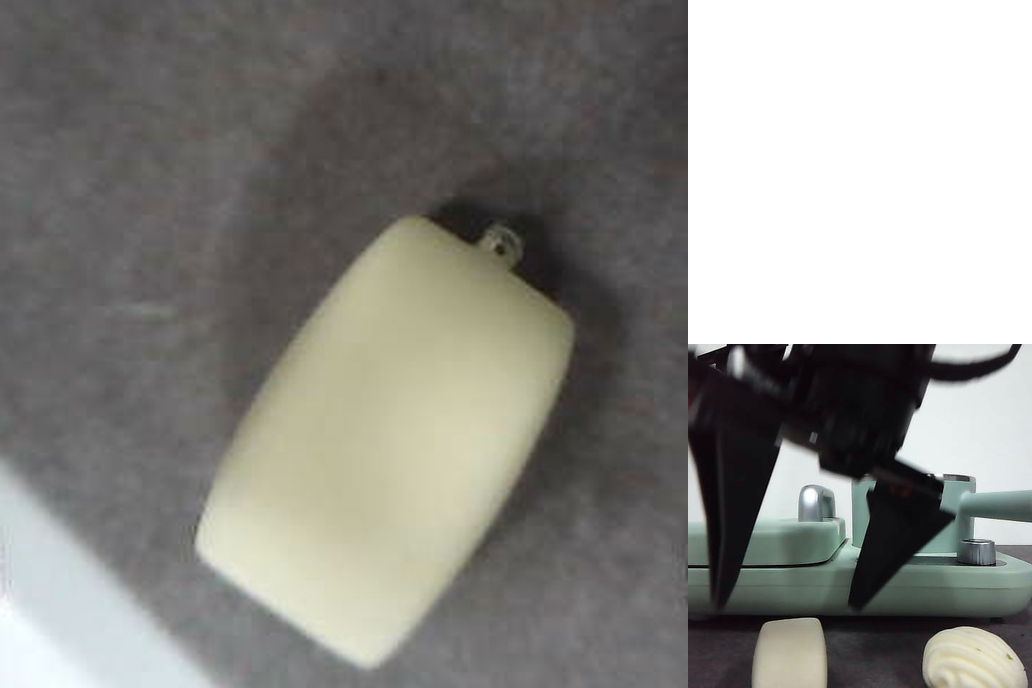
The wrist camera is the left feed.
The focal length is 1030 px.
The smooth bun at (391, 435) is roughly 3.9 centimetres across.
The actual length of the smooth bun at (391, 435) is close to 6.9 centimetres.
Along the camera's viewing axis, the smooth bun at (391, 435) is 14.4 centimetres out.
